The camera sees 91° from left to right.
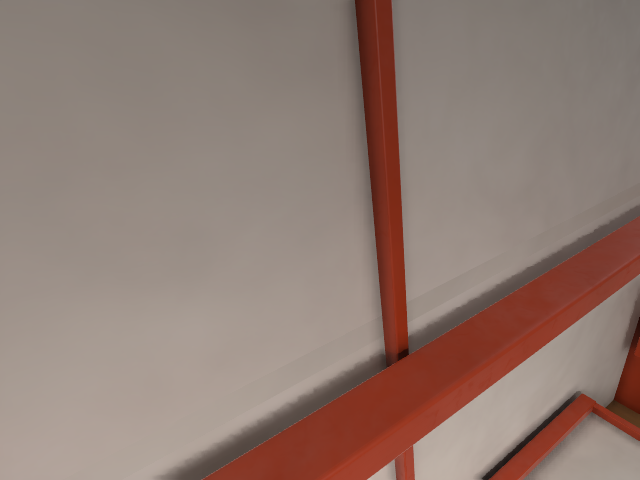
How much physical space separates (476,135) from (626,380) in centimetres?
187.1

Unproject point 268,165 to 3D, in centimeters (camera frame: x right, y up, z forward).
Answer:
(-6.9, 10.0, 42.4)

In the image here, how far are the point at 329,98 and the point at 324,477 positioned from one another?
512 millimetres

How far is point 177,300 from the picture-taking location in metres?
0.42

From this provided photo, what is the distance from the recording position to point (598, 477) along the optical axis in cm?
108.8

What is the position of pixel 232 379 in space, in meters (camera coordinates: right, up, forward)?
(-0.137, -0.218, 0.495)

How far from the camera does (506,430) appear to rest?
43.31 inches

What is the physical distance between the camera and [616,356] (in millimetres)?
1494

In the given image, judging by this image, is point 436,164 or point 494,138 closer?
point 436,164

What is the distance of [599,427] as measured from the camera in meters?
1.23

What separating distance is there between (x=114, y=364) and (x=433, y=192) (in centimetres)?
56.4

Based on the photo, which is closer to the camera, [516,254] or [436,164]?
[436,164]

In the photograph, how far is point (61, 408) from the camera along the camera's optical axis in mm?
387

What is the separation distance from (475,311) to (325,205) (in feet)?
1.73

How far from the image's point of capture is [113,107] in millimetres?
327

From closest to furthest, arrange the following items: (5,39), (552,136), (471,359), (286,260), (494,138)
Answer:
(5,39) → (286,260) → (471,359) → (494,138) → (552,136)

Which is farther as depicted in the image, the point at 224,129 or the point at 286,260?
the point at 286,260

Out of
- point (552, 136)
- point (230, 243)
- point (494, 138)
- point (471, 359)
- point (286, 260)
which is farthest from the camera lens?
point (552, 136)

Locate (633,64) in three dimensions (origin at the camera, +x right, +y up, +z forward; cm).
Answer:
(79.3, 44.4, 80.1)

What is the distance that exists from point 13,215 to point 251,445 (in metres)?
0.49

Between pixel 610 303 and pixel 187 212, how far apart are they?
1.58 metres

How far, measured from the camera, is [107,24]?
1.007 ft

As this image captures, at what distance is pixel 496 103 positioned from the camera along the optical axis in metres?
0.60
